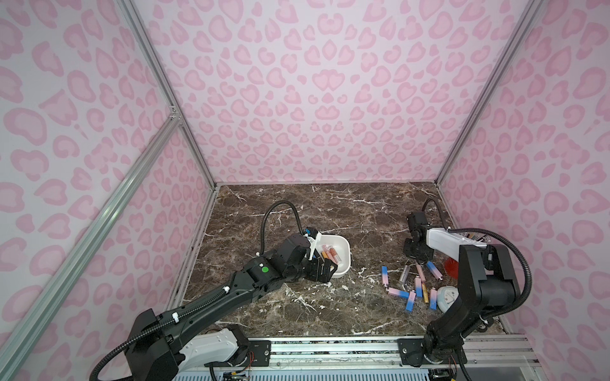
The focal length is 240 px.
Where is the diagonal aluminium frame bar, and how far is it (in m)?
(128, 184), 0.688 m
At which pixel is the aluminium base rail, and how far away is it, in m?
(476, 352), 0.760 m
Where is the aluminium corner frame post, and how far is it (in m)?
(164, 80), 0.850 m
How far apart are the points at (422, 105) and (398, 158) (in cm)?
27.1
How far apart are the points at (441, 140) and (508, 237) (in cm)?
49.0
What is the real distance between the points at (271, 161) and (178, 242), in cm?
54.6
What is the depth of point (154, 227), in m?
0.85
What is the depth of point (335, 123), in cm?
102.9
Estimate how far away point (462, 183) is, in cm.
110.6
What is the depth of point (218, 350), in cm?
57.6
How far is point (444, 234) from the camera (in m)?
0.64
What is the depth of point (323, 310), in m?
0.84
